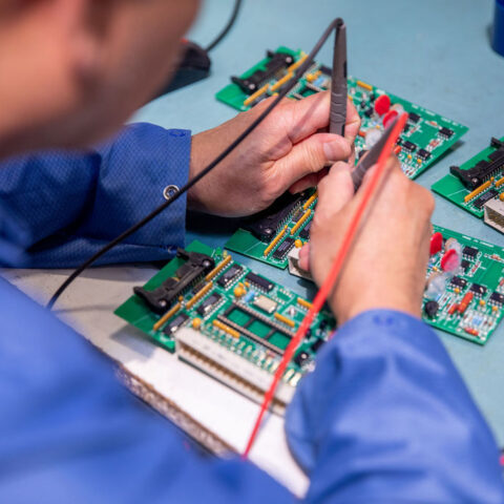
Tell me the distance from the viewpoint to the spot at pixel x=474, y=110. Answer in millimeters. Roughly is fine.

Approximately 1065 mm.

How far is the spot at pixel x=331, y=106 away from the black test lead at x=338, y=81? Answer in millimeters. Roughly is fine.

Approximately 30 mm.

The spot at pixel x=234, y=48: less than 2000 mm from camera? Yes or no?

Yes.

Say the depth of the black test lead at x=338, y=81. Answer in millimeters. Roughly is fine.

Approximately 856 mm.

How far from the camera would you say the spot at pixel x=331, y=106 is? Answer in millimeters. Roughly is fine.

Approximately 878 mm.

